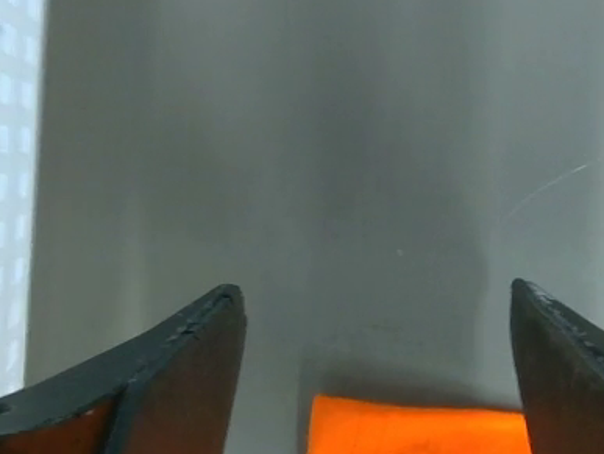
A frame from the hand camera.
Operator: Pixel 562,428 or pixel 277,386: which one is farther away from the camera?
a: pixel 277,386
b: pixel 562,428
Robot: a: pixel 277,386
Operator: between pixel 152,13 and pixel 164,451 which is further from camera
a: pixel 152,13
b: pixel 164,451
Robot: a: pixel 152,13
Operator: How far away does pixel 8,80 sit from the point where this was shot?
a: 16.9 cm
b: 27.8 cm
Robot: a: 16.9 cm
Operator: Work out how far pixel 147,133 is from the camera's viewpoint.
a: 10.4 cm
b: 3.8 cm
c: 6.3 cm
d: 17.1 cm
Robot: d: 17.1 cm
Operator: Pixel 336,233: less than 10 cm from camera?
a: No
b: Yes
Robot: a: No
